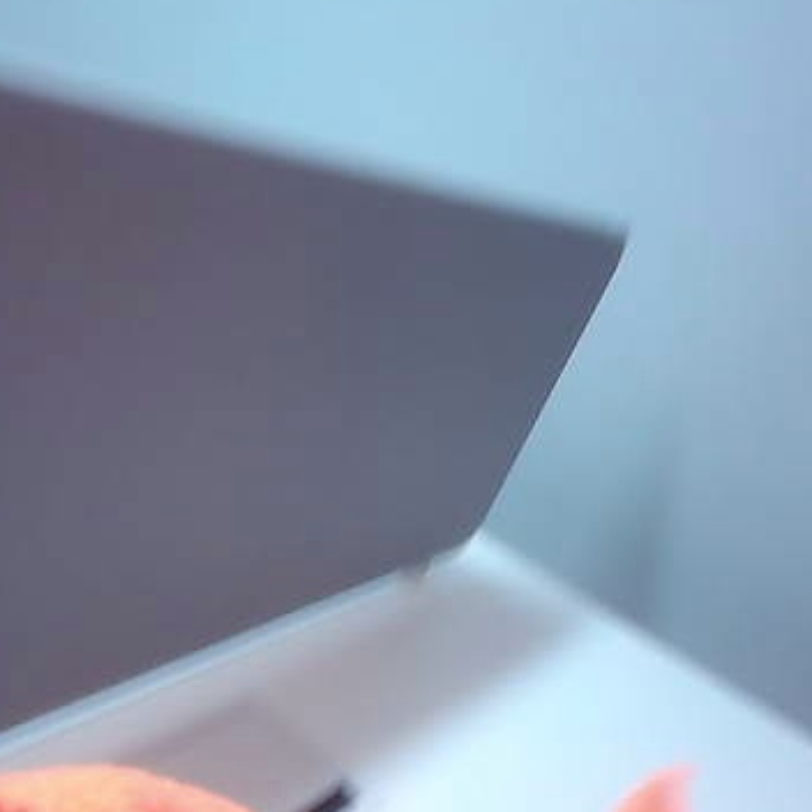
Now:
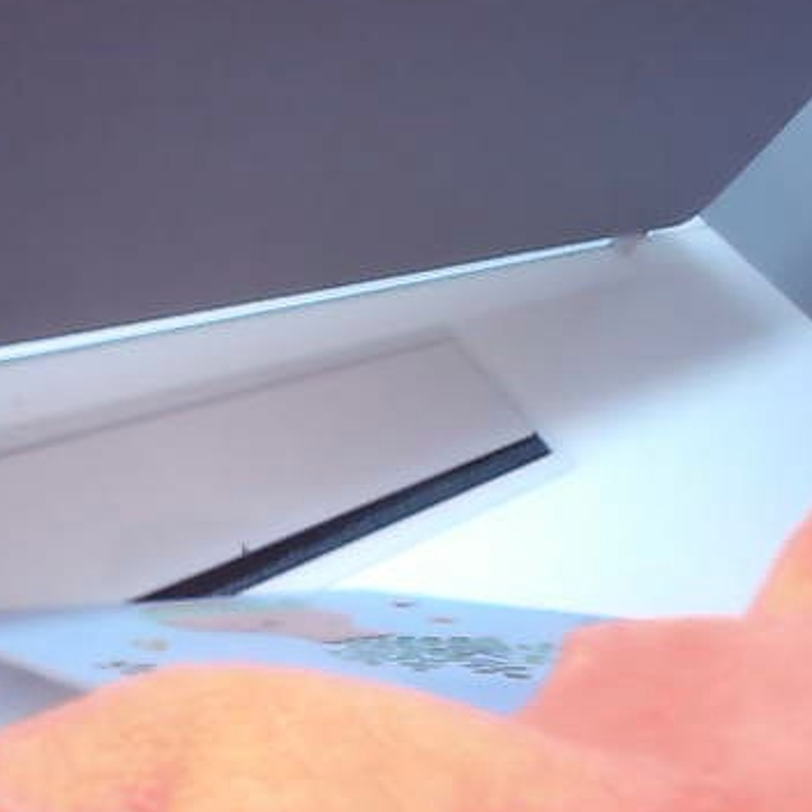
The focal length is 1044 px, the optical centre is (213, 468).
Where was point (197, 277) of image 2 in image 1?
out of view
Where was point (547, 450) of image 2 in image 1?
[357, 792]
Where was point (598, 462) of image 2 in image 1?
[408, 793]
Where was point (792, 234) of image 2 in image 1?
[575, 533]
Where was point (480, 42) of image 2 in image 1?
[188, 477]
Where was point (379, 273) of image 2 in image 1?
[173, 661]
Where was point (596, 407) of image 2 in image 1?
[400, 739]
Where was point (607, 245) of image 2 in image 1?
[393, 579]
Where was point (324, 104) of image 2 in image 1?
[62, 553]
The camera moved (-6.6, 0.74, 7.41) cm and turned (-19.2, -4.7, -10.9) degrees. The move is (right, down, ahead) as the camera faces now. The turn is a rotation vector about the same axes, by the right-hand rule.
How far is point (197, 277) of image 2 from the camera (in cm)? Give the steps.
Same point in image 1: out of view, so can't triangulate
Estimated depth ~ 47.3 cm
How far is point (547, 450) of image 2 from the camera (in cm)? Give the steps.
Same point in image 1: (357, 792)
Lens distortion: small
Corrected for the turn = (357, 792) rotated by (19.2, 4.7, 10.9) degrees = (407, 464)
Shift in x = 407 - 547 = -140 px
Pixels from centre = 407 - 213 = 194 px
Depth = (focal length * move right - pixels from centre * move ahead) / shift = (1044 * (-6.6) - 194 * 7.41) / (-140) = (-6890.4 - 1437.54) / (-140) = -8327.94 / (-140) = 59.5 cm
